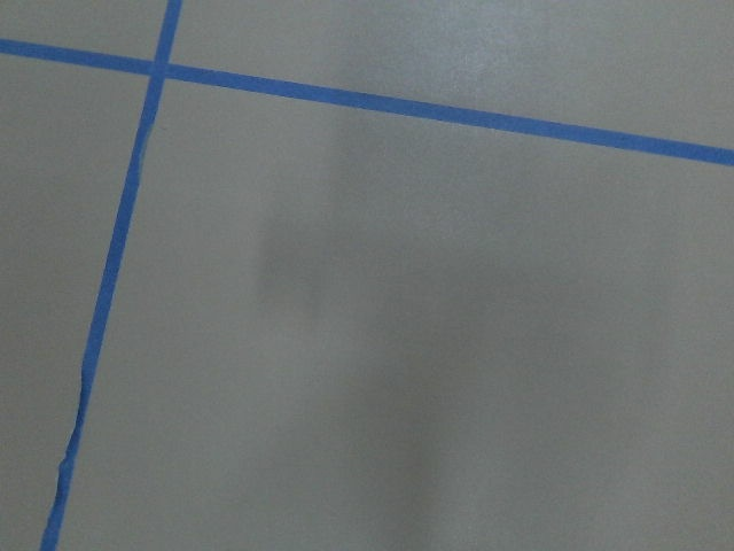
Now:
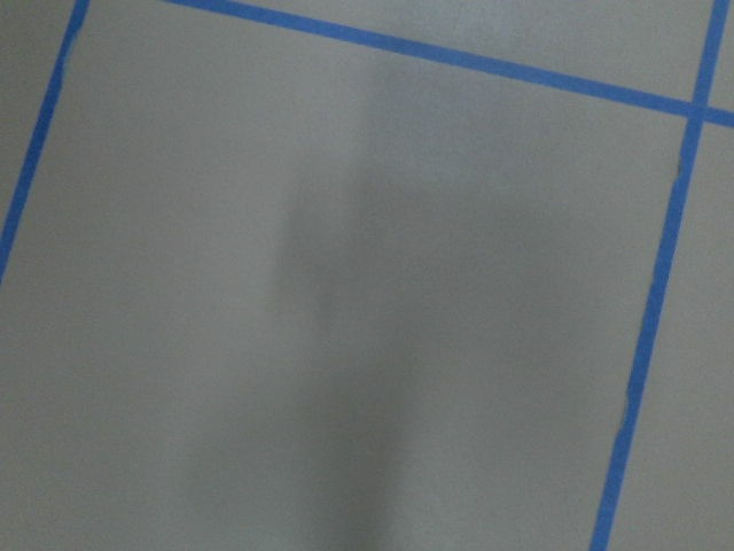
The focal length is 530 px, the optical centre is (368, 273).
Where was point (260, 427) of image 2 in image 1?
[370, 527]
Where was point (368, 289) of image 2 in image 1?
[471, 375]
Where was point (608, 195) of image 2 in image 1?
[713, 262]
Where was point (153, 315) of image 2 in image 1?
[249, 415]
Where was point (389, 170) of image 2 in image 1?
[482, 249]
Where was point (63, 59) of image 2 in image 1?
[139, 156]
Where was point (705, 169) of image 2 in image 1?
out of view
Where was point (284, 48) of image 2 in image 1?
[364, 131]
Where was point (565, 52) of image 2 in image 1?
[655, 115]
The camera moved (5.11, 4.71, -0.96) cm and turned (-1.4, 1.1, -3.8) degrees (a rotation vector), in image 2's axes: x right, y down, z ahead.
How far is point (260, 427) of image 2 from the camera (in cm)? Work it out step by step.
In image 1: (370, 527)
Lens distortion: small
With the camera's turn undone = (370, 527) rotated by (1.4, -1.1, 3.8) degrees = (344, 511)
Disparity in x = 344 − 260 = 84 px
Pixels from centre = 344 − 368 = -24 px
Depth = (focal length × move right − pixels from centre × move ahead) / disparity = (530 × 5.11 − (-24) × (-0.96)) / 84 = (2708.3 − 23.04) / 84 = 2685.26 / 84 = 32.0 cm
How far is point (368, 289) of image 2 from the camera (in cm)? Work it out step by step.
In image 1: (471, 375)
Lens distortion: small
With the camera's turn undone = (471, 375) rotated by (1.4, -1.1, 3.8) degrees = (454, 368)
Disparity in x = 454 − 368 = 86 px
Pixels from centre = 454 − 368 = 86 px
Depth = (focal length × move right − pixels from centre × move ahead) / disparity = (530 × 5.11 − 86 × (-0.96)) / 86 = (2708.3 − (-82.56)) / 86 = 2790.86 / 86 = 32.5 cm
